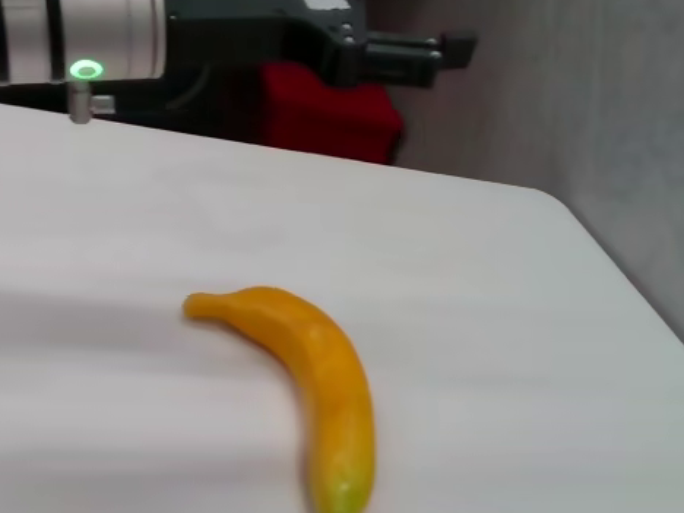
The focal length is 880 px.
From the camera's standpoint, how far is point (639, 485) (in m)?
0.549

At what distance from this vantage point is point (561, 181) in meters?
0.925

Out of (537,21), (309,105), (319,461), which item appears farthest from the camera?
(309,105)

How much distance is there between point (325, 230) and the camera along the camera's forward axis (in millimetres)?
676

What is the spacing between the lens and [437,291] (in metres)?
0.658

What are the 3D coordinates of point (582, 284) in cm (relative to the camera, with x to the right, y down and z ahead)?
(20.2, 2.3, 74.1)

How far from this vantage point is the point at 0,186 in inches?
23.17

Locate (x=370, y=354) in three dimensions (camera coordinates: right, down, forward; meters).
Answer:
(0.018, 0.063, 0.569)

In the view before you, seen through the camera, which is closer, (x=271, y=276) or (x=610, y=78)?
(x=271, y=276)

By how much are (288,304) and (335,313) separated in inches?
2.77

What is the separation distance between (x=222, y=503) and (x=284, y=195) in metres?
0.315

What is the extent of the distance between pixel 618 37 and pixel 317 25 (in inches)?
22.51

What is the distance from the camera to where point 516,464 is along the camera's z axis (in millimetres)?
529

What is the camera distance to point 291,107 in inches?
49.74

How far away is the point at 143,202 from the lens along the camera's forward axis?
628mm

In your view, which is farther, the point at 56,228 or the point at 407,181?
the point at 407,181

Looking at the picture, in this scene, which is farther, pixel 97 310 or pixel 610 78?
pixel 610 78

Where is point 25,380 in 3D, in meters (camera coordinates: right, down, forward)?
(-0.162, 0.064, 0.459)

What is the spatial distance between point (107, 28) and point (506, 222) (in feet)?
1.668

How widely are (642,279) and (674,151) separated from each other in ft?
0.382

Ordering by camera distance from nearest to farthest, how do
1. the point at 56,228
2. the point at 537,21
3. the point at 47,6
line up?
the point at 47,6
the point at 56,228
the point at 537,21

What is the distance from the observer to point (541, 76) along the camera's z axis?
97.8 centimetres

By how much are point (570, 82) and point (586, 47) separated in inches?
1.52
